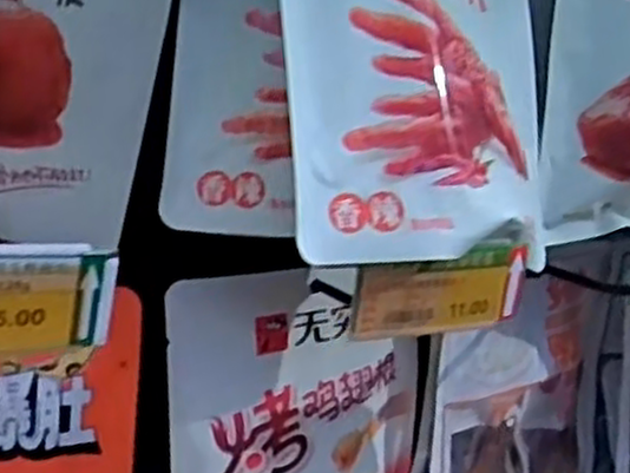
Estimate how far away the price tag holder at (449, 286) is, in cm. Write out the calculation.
Edges: (352, 301), (523, 276)
Real size ≈ 7.6 cm
Size in pixels = √((523 - 352)² + (301 - 276)²) = 173 px
Focal length ≈ 900 px
Distance from the camera = focal length × real size / size in pixels = 900 × 7.6 / 173 = 39.5 cm
